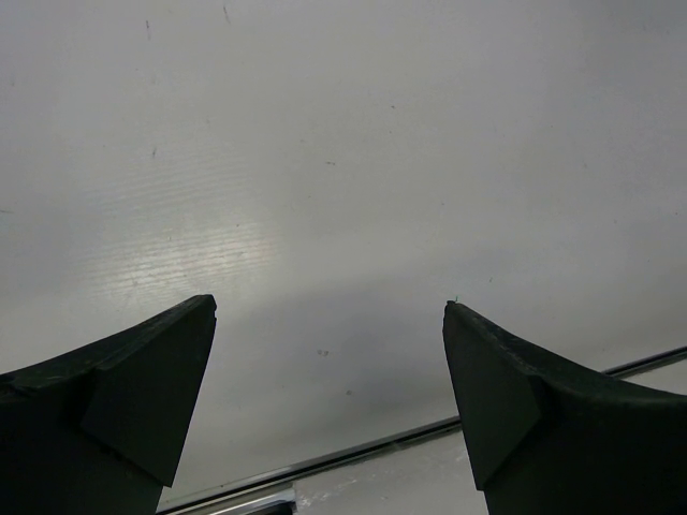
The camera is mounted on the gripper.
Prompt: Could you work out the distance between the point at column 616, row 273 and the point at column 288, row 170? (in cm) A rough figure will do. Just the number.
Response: 33

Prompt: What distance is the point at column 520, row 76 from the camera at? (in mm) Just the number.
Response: 398

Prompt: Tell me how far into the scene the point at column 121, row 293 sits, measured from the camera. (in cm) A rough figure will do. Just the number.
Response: 33

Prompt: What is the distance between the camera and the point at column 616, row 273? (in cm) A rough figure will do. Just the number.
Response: 41

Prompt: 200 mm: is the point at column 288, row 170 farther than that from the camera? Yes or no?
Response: yes

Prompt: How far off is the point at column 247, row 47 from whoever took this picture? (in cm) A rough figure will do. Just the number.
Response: 35

